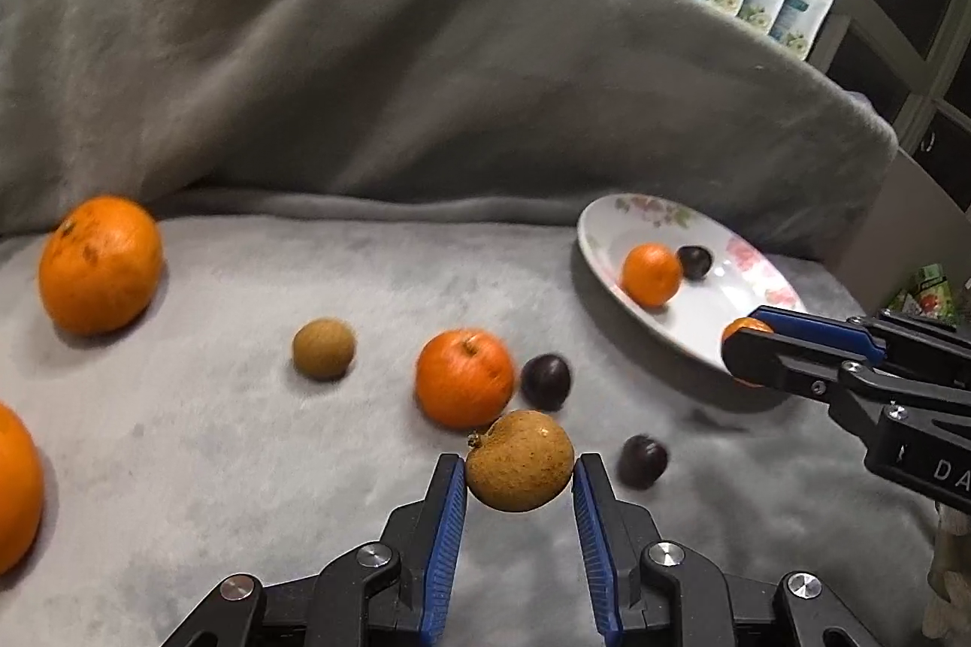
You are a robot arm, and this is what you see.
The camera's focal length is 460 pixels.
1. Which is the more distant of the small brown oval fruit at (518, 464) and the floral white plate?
the floral white plate
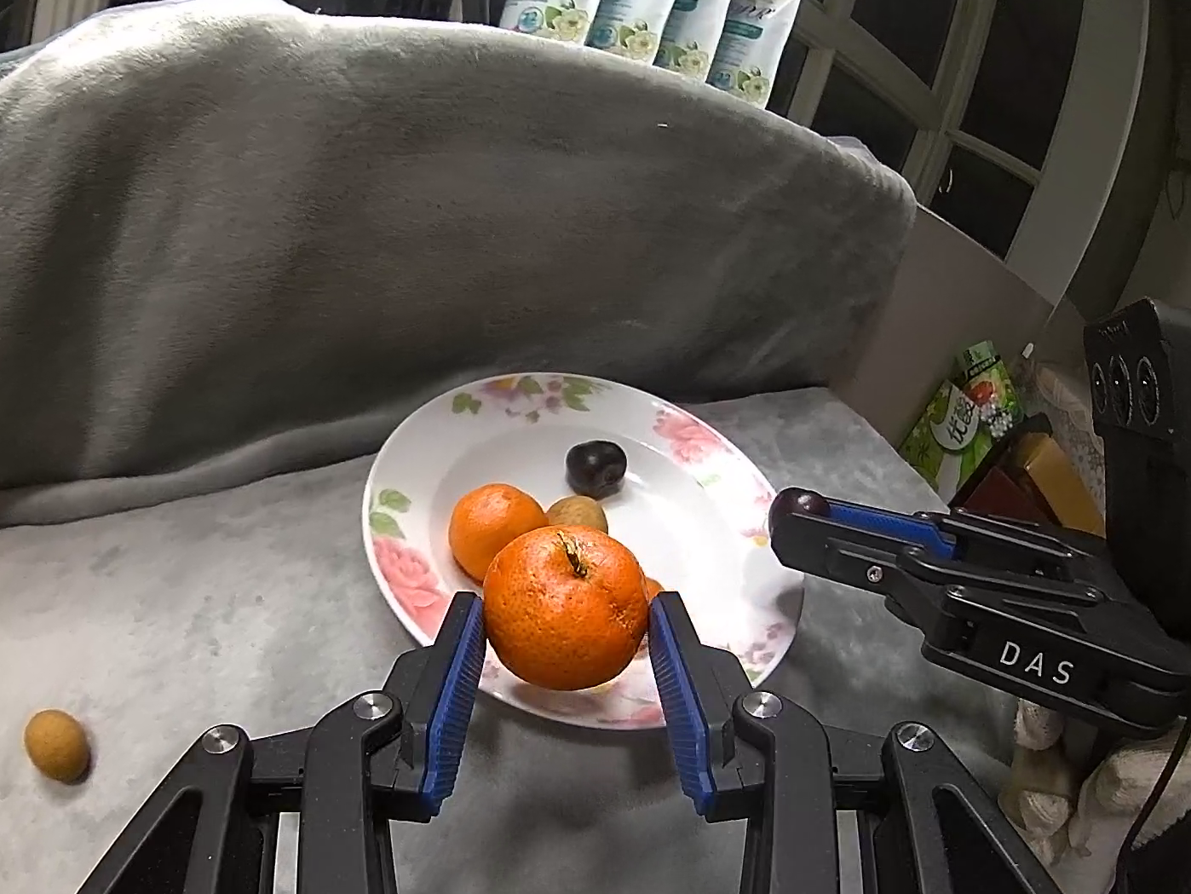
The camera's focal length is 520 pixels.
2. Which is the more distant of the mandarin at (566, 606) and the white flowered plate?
the white flowered plate
